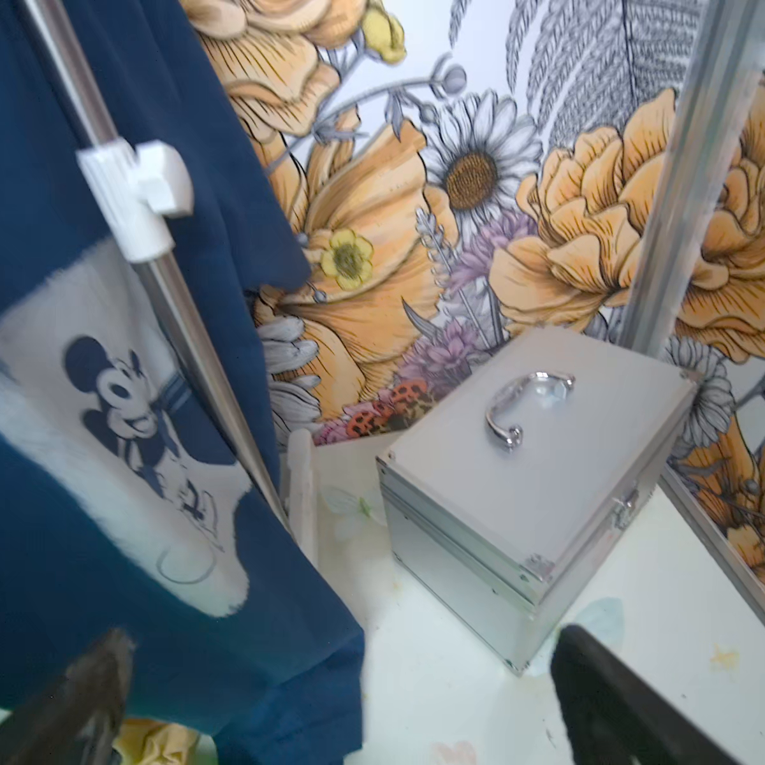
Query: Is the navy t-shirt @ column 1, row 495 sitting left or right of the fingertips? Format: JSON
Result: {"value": "left"}
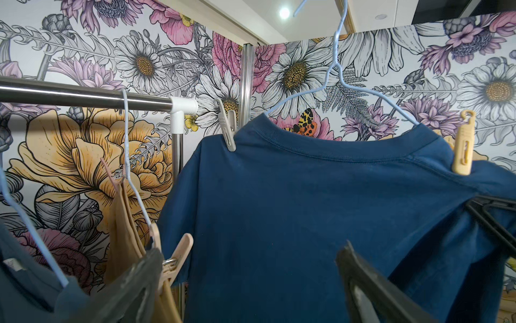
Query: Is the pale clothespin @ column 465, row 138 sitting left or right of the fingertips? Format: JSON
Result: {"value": "right"}
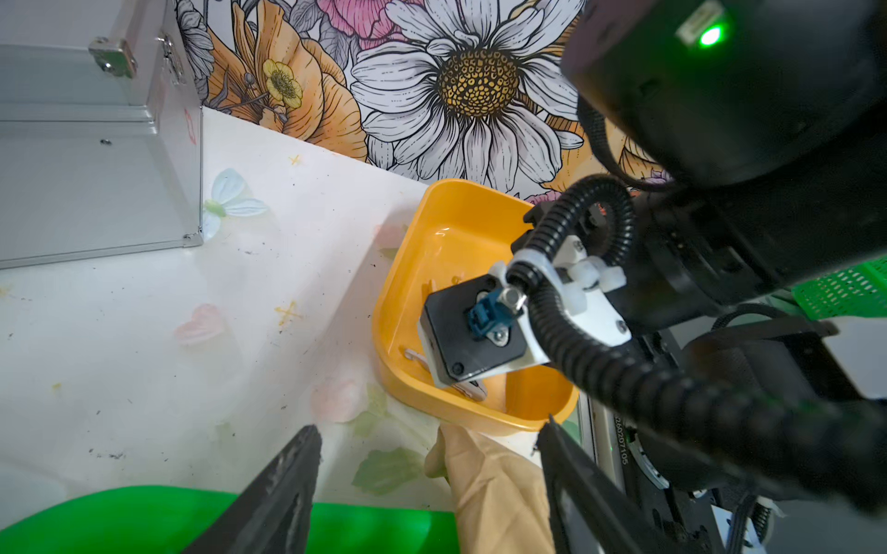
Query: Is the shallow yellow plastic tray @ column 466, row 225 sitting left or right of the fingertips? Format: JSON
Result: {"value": "right"}
